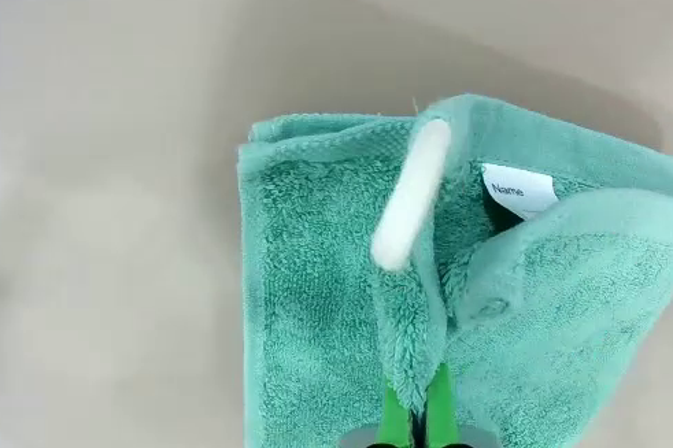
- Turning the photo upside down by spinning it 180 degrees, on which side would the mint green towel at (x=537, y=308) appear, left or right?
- left
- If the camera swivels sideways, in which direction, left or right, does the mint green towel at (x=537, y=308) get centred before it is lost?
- right
